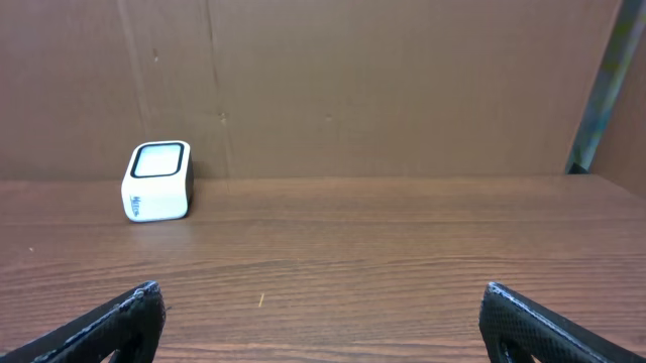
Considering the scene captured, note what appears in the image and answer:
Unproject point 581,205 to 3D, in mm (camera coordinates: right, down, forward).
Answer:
(441, 42, 545)

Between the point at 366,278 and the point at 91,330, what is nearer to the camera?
the point at 91,330

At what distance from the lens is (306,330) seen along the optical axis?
31.4 centimetres

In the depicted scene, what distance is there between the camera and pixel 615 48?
1.865 ft

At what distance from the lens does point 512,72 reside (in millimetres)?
580

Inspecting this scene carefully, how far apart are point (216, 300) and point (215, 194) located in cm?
27.2

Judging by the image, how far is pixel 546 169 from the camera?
0.661 meters

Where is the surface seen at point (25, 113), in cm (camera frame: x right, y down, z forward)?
(-54.0, -12.3, 59.5)

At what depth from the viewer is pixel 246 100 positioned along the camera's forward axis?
0.592 meters

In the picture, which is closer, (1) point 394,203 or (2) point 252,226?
(2) point 252,226

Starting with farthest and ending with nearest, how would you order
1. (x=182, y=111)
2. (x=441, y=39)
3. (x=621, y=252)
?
(x=182, y=111), (x=441, y=39), (x=621, y=252)

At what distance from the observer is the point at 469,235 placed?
463mm

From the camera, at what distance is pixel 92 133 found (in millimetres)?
612

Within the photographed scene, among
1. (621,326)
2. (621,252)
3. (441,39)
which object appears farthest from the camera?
(441,39)

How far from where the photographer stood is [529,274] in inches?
15.24

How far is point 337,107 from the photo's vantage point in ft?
1.970

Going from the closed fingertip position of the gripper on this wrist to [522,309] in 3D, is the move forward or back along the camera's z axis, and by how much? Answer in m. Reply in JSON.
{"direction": "back", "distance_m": 0.019}

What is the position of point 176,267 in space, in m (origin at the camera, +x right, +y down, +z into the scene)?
(-0.176, 0.107, 0.398)

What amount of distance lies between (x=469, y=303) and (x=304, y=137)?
396 mm

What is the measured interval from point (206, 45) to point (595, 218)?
0.688 metres

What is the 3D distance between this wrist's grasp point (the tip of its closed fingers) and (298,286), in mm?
288

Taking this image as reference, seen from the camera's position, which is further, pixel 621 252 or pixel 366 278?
pixel 621 252

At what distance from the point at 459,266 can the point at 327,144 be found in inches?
12.91

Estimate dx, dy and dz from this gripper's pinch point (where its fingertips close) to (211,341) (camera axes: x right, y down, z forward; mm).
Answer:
(-101, 115, 207)

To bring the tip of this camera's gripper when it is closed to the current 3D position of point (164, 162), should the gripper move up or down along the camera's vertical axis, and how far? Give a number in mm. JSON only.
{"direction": "up", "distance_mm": 62}

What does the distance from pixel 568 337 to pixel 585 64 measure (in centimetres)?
70.8

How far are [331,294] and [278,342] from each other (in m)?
0.080
